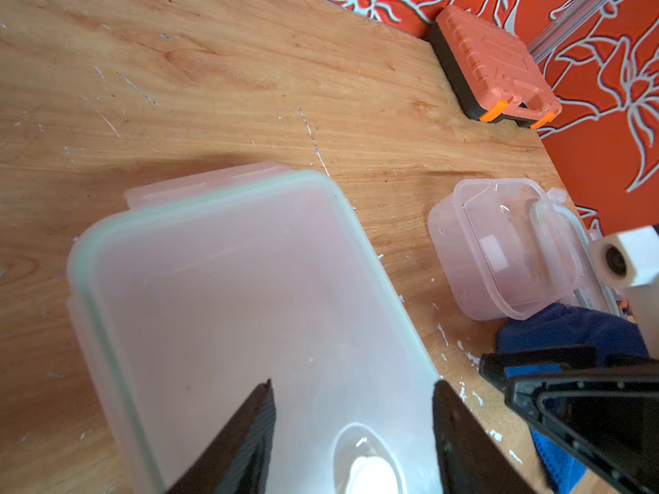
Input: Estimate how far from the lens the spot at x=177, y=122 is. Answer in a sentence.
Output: From where the picture was taken, the spot at x=177, y=122 is about 23.1 cm away.
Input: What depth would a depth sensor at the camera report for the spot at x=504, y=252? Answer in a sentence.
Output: Measured from the camera, the spot at x=504, y=252 is 36.5 cm away.
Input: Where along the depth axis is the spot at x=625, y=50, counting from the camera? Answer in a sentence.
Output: Measured from the camera, the spot at x=625, y=50 is 47.6 cm away.
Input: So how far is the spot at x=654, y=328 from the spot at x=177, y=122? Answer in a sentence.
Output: The distance separating the spot at x=654, y=328 and the spot at x=177, y=122 is roughly 36.8 cm.
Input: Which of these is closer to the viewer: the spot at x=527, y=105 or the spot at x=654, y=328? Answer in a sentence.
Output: In the depth comparison of the spot at x=527, y=105 and the spot at x=654, y=328, the closer one is the spot at x=654, y=328.
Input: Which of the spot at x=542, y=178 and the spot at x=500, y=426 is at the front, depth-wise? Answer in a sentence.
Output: Between the spot at x=542, y=178 and the spot at x=500, y=426, the one closer to the camera is the spot at x=500, y=426.
